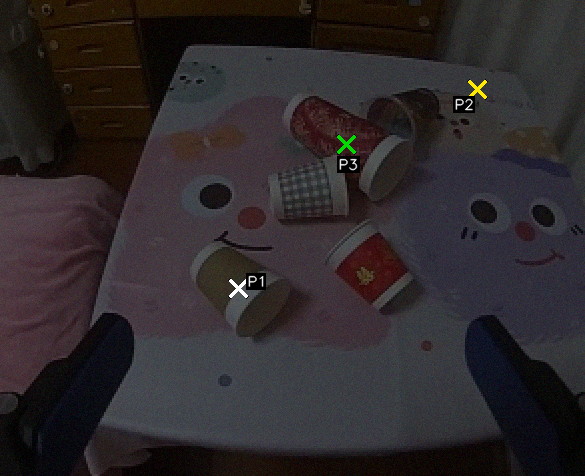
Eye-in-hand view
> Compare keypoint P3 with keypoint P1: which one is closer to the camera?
keypoint P1
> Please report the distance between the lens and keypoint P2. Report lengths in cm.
85.1
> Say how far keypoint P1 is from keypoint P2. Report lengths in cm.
74.6
